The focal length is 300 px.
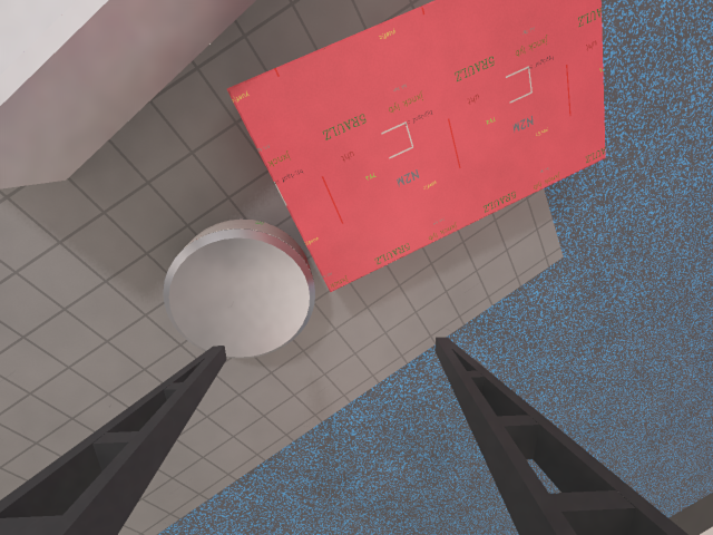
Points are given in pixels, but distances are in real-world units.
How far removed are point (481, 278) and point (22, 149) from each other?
279mm

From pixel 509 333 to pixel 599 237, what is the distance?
0.390 feet

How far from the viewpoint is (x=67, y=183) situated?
0.543ft

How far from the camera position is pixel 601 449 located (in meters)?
0.41

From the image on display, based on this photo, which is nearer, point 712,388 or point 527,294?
point 527,294

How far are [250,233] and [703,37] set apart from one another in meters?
0.37

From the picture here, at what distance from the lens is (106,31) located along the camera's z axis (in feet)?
0.32

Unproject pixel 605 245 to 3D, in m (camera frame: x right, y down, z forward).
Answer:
(0.232, -0.020, 0.282)

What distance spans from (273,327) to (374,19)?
190 millimetres

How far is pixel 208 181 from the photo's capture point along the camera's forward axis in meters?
0.18

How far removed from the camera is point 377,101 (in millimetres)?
147

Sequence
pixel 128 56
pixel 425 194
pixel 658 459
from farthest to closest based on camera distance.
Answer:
pixel 658 459, pixel 425 194, pixel 128 56

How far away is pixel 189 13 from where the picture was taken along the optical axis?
12.4 centimetres

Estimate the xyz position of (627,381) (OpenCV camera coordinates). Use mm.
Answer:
(332, 140, 369)

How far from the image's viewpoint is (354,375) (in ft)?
0.85

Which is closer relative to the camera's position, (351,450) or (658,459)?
(351,450)

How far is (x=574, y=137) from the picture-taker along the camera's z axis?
180 mm
